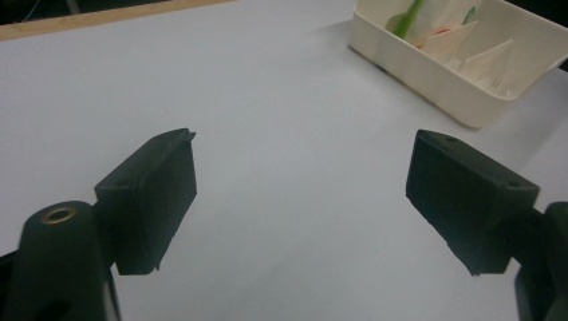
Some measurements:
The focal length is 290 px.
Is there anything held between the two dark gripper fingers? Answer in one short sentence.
No, the space between the fingers is empty.
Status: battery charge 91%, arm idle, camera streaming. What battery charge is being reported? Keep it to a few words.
91% charge
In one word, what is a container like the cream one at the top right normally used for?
Storage
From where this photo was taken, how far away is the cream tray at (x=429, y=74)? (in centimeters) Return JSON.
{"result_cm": 33.3}
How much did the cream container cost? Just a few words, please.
Can't tell from the photo.
